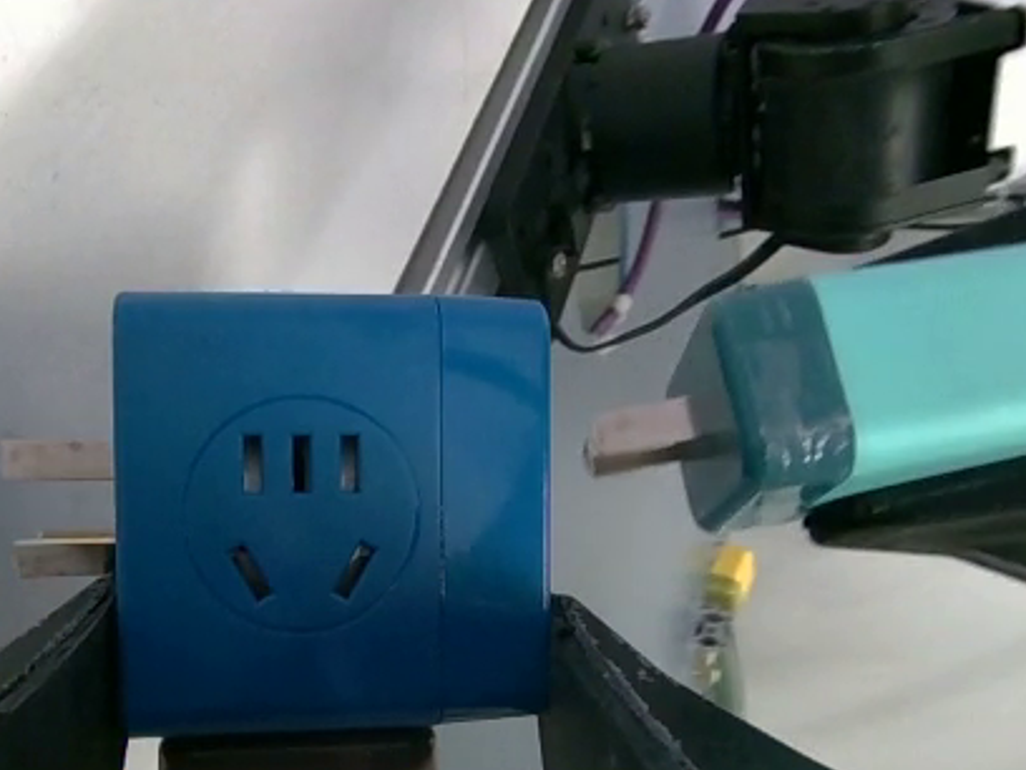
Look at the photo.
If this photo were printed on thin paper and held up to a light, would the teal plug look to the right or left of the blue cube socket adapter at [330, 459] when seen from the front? right
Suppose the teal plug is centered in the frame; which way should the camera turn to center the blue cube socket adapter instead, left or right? left
